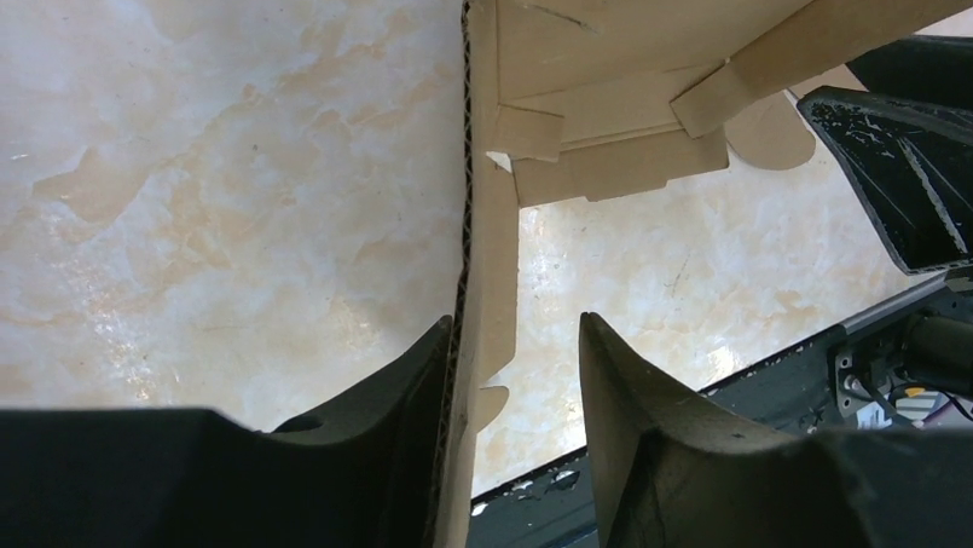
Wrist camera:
Q1. How far must I translate sideways so my jaws align with the cardboard at [887, 0]?
A1. Right by 12.1 centimetres

Q2. In the approach direction, what's the distance between the fingertips and the cardboard at [887, 0]?
A2. 9.4 centimetres

